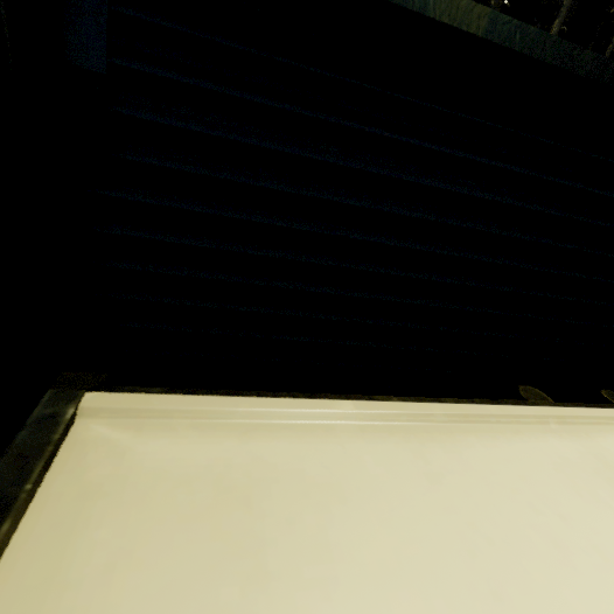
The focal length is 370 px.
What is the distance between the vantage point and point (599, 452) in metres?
0.84

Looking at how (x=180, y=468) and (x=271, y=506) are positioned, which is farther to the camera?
(x=180, y=468)

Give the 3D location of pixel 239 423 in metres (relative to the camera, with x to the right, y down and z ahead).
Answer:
(-0.13, 0.23, 0.73)

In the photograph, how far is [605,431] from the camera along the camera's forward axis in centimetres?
93

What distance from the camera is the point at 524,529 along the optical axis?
23.6 inches

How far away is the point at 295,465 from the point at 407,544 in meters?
0.22

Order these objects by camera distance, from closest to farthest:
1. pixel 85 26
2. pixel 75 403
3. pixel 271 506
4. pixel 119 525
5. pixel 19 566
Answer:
pixel 19 566 → pixel 119 525 → pixel 271 506 → pixel 75 403 → pixel 85 26

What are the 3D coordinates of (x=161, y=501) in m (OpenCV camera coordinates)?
(-0.21, 0.29, 0.55)

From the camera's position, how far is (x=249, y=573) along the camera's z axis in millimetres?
471

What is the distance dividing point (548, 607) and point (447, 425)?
1.25 ft

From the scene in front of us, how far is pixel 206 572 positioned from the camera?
0.47 metres

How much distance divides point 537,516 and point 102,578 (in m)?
0.69

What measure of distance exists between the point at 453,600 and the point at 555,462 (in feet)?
1.54

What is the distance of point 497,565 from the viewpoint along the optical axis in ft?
1.74

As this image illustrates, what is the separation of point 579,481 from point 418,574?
48 centimetres

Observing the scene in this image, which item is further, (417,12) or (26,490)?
(417,12)

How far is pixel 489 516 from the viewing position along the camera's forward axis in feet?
2.01

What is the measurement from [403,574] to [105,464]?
1.56 feet

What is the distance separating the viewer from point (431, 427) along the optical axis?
818mm

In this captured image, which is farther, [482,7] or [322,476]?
[482,7]

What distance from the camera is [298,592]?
1.50 ft

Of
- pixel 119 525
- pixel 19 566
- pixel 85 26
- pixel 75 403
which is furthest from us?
pixel 85 26

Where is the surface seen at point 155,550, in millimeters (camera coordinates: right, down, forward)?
(-194, 317, 482)
